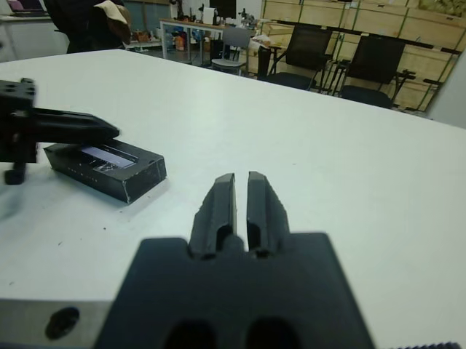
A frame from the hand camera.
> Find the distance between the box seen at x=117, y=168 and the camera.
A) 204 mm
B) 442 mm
A
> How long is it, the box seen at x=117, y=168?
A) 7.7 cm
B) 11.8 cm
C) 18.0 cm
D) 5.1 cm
B
